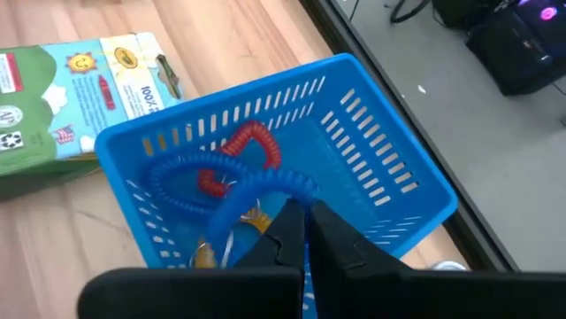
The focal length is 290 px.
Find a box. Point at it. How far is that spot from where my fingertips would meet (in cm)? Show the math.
Where the fingertips would meet: at (308, 210), depth ≈ 10.9 cm
Box: at (81, 85), depth ≈ 15.6 cm
Ahead = object depth - fingertip depth = 15.6 - 10.9 = 4.7 cm
Right of the fingertips ≈ -12.0 cm
Down from the fingertips ≈ -6.0 cm
Total distance = √(ahead² + right² + down²) = √(4.7² + (-12.0)² + (-6.0)²) = 14.2 cm
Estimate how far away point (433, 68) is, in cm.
166.7
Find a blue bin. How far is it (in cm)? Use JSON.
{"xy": [347, 141], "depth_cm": 20.4}
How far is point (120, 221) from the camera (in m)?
0.160
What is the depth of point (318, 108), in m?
0.208
